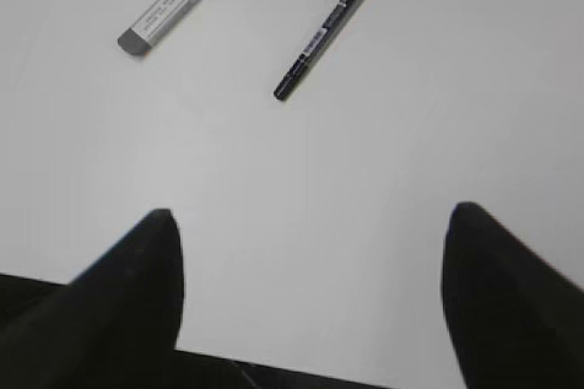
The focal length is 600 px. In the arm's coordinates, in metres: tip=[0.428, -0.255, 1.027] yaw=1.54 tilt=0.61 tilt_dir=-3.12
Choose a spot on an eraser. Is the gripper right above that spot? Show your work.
Eraser: at (141, 37)
Where the gripper would land: (324, 245)
Offset right in the picture ≈ -0.113 m
Offset up in the picture ≈ 0.128 m
Picture right, in the arm's axes = (cos(yaw), sin(yaw)) = (cos(1.54), sin(1.54)) = (0.031, 1.000)
Picture up, in the arm's axes = (-sin(yaw), cos(yaw)) = (-1.000, 0.031)
Move = offset right × picture right + offset up × picture up = -0.113 × (0.031, 1.000) + 0.128 × (-1.000, 0.031) = (-0.132, -0.109) m
Target = tip + move = (0.428, -0.255) + (-0.132, -0.109) = (0.296, -0.364) m
Length of the move = √((-0.132)² + (-0.109)²) = 0.171 m
Lined up (within 0.02 m)? 0.171 ≥ 0.02, so no
